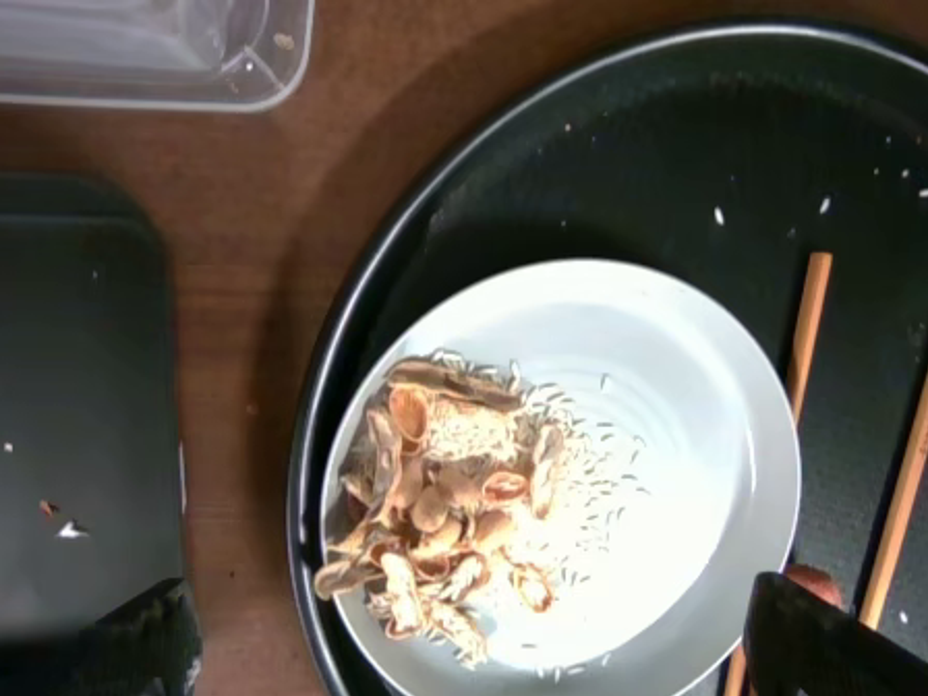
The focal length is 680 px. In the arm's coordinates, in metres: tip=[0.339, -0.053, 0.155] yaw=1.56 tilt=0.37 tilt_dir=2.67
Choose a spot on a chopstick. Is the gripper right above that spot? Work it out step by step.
Chopstick: at (819, 262)
Spot straight below the gripper: (405, 414)
Offset right in the picture ~ 0.168 m
Offset up in the picture ~ 0.058 m
Picture right, in the arm's axes = (cos(yaw), sin(yaw)) = (cos(1.56), sin(1.56)) = (0.011, 1.000)
Picture up, in the arm's axes = (-sin(yaw), cos(yaw)) = (-1.000, 0.011)
Move = offset right * picture right + offset up * picture up = 0.168 * (0.011, 1.000) + 0.058 * (-1.000, 0.011) = (-0.056, 0.169) m
Goal = tip + move = (0.339, -0.053) + (-0.056, 0.169) = (0.283, 0.116) m
Distance to move = sqrt((-0.056)**2 + 0.169**2) = 0.178 m
Lined up (within 0.02 m)? 0.178 >= 0.02, so no
